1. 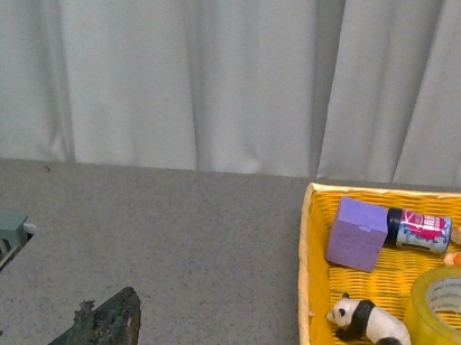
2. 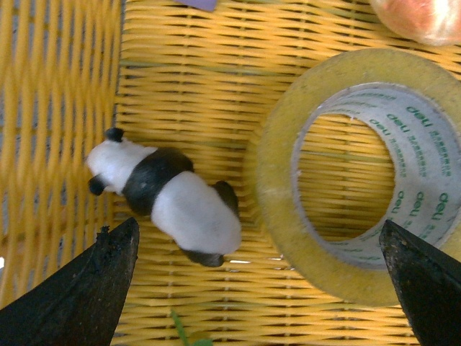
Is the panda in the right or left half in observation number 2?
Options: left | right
left
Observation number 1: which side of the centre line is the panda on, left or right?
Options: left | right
right
